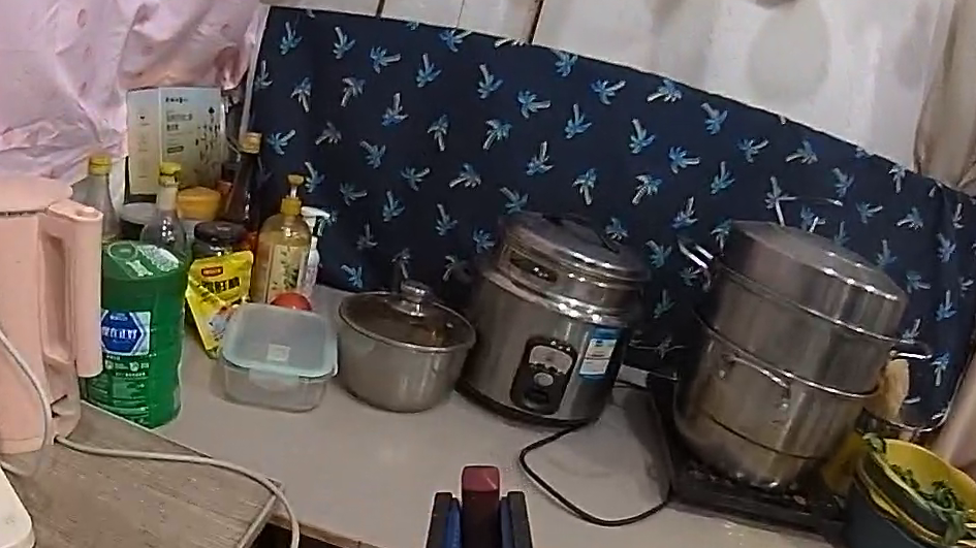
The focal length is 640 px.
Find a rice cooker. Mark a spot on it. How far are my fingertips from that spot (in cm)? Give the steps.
Where the fingertips would meet: at (478, 509), depth ≈ 13.1 cm
Rice cooker: at (549, 319), depth ≈ 82.3 cm
Forward = object depth - fingertip depth = 82.3 - 13.1 = 69.2 cm
Right of the fingertips ≈ 9.2 cm
Down from the fingertips ≈ -6.7 cm
Total distance = √(forward² + right² + down²) = √(69.2² + 9.2² + (-6.7)²) = 70.1 cm
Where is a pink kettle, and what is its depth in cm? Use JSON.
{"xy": [29, 316], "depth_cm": 45.5}
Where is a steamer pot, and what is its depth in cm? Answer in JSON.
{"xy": [792, 352], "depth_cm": 70.9}
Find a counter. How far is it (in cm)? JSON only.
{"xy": [396, 458], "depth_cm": 73.9}
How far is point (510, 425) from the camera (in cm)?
88.0
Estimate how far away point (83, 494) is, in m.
0.482
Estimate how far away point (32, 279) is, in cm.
44.7
